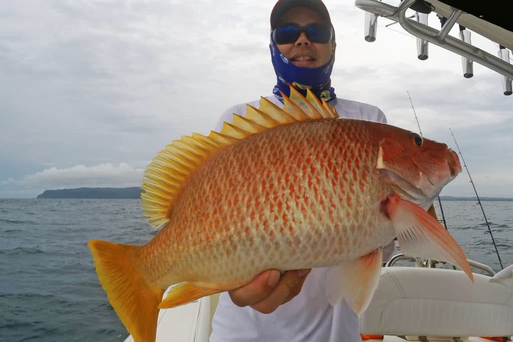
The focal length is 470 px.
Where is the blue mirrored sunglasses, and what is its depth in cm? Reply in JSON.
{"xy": [296, 31], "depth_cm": 114.1}
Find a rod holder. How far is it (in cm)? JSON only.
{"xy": [464, 59], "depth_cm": 200.6}
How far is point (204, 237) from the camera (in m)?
0.765
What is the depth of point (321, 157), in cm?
75.4
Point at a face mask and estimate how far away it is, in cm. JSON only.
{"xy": [301, 76], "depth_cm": 114.4}
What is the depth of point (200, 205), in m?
0.786
